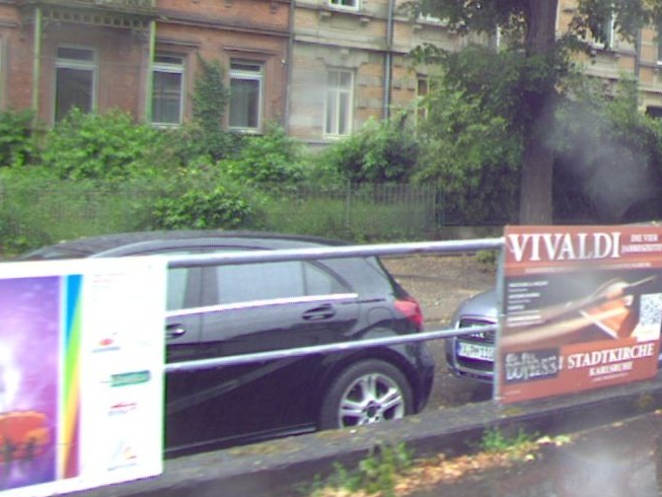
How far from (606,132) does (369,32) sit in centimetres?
800

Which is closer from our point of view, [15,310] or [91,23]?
[15,310]

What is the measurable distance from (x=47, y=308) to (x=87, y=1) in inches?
827

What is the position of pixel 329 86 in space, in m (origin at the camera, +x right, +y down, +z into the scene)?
(0.02, -4.34, 28.59)

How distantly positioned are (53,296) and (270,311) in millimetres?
2462

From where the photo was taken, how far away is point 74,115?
26283 mm

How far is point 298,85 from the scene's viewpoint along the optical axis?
1103 inches

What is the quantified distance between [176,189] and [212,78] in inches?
315

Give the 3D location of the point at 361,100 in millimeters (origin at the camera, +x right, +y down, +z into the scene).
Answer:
(896, -4036, 28993)

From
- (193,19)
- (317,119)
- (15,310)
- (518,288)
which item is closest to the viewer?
(15,310)

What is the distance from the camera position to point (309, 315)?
20.8ft

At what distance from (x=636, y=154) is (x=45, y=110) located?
1408cm

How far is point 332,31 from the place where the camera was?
92.7 ft

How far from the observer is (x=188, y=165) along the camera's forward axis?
814 inches

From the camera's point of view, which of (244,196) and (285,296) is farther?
(244,196)

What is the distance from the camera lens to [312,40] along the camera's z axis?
28.0 metres

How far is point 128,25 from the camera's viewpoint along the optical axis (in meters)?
25.7

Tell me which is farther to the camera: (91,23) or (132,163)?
(91,23)

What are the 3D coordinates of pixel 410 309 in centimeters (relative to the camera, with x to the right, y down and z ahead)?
(54, 40, 686)

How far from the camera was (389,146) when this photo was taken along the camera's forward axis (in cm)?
2281

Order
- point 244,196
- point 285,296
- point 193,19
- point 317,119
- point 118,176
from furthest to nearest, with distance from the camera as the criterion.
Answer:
point 317,119, point 193,19, point 118,176, point 244,196, point 285,296

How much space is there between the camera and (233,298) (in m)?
6.38

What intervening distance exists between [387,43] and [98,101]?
8032 mm
